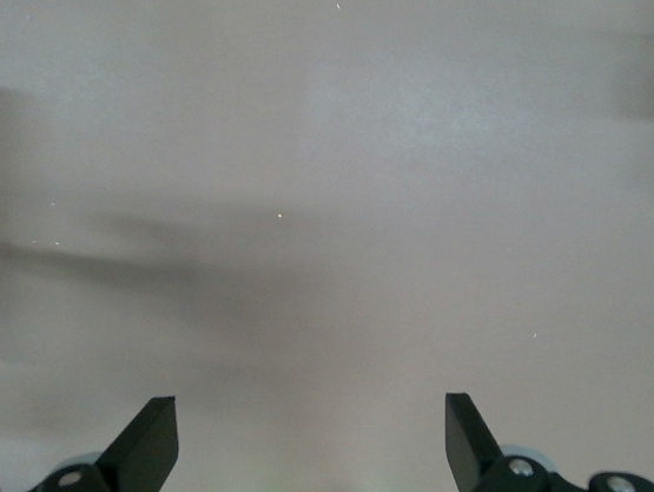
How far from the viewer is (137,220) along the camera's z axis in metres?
0.629

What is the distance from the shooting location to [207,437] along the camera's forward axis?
0.692m

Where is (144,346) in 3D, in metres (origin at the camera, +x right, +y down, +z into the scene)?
(-0.263, 0.144, 0.668)

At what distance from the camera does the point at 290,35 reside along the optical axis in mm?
565

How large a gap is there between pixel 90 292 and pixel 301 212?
324 mm

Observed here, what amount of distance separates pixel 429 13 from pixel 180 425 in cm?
66.7

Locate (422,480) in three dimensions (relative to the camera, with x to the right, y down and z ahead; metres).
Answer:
(0.143, 0.352, 0.682)

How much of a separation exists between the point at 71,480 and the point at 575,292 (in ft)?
2.096

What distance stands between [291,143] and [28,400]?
0.554 metres

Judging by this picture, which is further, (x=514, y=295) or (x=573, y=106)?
(x=514, y=295)

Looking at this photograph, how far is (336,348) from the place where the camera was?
2.125 ft

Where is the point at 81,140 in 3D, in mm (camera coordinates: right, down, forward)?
(-326, -140, 611)

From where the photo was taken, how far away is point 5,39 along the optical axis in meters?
0.590

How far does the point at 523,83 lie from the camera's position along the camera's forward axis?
55.6 centimetres

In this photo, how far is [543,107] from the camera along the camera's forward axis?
56.0cm

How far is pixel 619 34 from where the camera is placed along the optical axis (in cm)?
53.6

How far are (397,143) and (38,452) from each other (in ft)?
2.338

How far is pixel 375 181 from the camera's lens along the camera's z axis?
1.952 feet

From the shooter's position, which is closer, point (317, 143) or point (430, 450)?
point (317, 143)

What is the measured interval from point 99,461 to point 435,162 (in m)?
0.533

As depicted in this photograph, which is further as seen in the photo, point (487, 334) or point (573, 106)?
point (487, 334)
